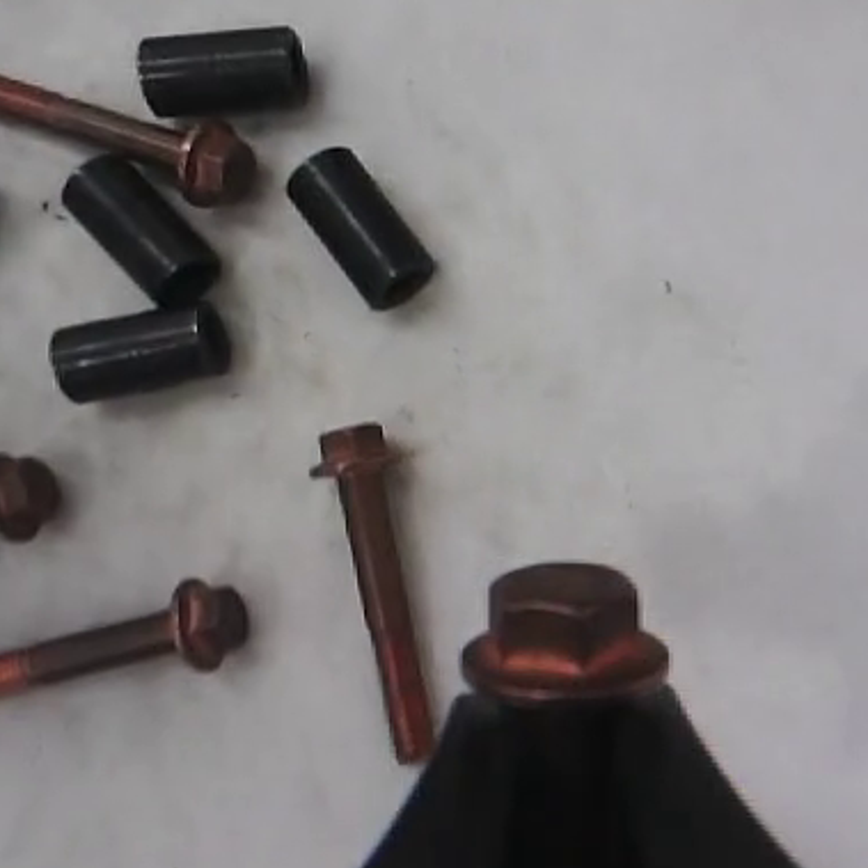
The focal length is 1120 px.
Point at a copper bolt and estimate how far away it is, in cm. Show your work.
Position in the image: (353, 452)
Opposite edges: (347, 429), (395, 751)
Size in pixels = √((395 − 347)² + (751 − 429)²) = 326 px
Physical size ≈ 6.8 cm
Distance from the camera = focal length × physical size ÷ size in pixels = 1120 × 6.8 ÷ 326 = 23.4 cm
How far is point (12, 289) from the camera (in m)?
0.25
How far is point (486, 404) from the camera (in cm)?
24.5
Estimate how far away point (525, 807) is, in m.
0.10
